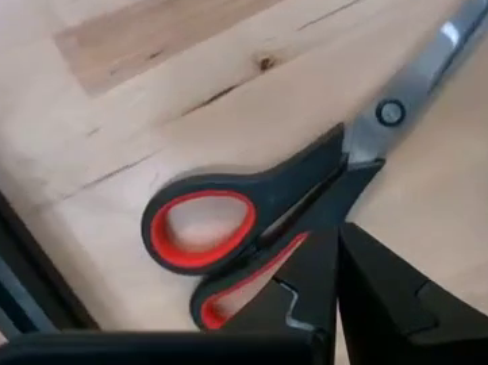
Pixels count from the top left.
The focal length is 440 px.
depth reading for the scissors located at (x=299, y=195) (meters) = 0.168
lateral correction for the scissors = left
